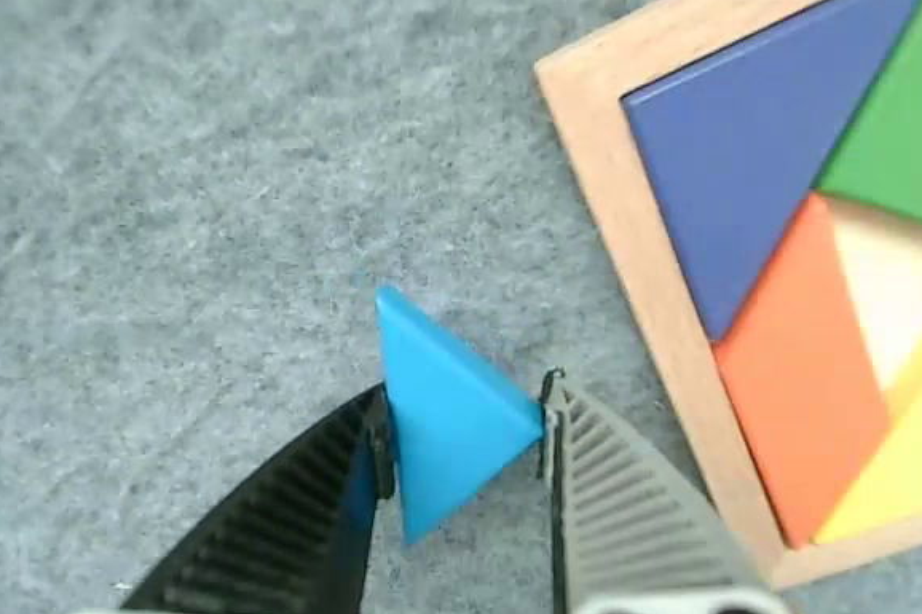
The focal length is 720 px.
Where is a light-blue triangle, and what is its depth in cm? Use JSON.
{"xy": [468, 421], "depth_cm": 12.6}
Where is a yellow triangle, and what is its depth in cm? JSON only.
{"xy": [914, 476], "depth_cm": 14.1}
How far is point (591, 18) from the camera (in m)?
0.12
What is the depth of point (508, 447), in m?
0.12
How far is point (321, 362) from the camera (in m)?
0.15
